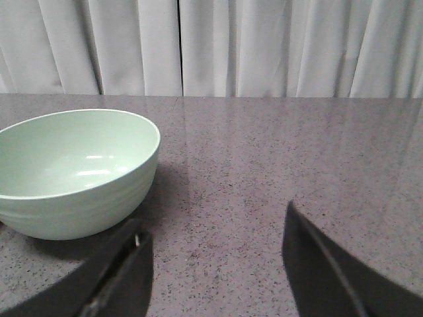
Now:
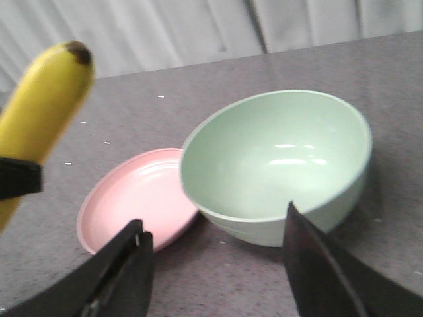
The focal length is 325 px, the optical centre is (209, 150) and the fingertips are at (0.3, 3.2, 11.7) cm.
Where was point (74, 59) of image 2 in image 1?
out of view
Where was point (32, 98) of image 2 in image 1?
out of view
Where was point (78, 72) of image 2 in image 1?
out of view
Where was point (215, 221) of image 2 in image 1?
out of view
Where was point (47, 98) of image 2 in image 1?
out of view
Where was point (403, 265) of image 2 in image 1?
[174, 248]
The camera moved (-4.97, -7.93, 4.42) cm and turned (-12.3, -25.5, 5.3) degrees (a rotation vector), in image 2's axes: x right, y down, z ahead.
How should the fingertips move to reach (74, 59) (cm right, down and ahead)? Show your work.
Same point in image 1: out of view, so can't triangulate
Depth ~ 19.7 cm
Right of the camera = (x - centre x) * depth / focal length = (74 - 209) * 19.7 / 325 = -8.2 cm
Down from the camera = (y - centre y) * depth / focal length = (59 - 150) * 19.7 / 325 = -5.5 cm
Offset = (right, down, depth) - fingertips = (-8.2, -5.5, 19.7) - (0.3, 3.2, 11.7) = (-8.5, -8.7, 8.0) cm
Would the fingertips close on that exact spot? no
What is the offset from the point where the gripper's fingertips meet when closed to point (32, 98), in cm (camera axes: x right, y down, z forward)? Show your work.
Same point in image 1: out of view, so can't triangulate
Depth ~ 20.6 cm
Right of the camera = (x - centre x) * depth / focal length = (32 - 209) * 20.6 / 325 = -11.2 cm
Down from the camera = (y - centre y) * depth / focal length = (98 - 150) * 20.6 / 325 = -3.3 cm
Offset = (right, down, depth) - fingertips = (-11.2, -3.3, 20.6) - (0.3, 3.2, 11.7) = (-11.5, -6.5, 8.9) cm
Would the fingertips close on that exact spot? no
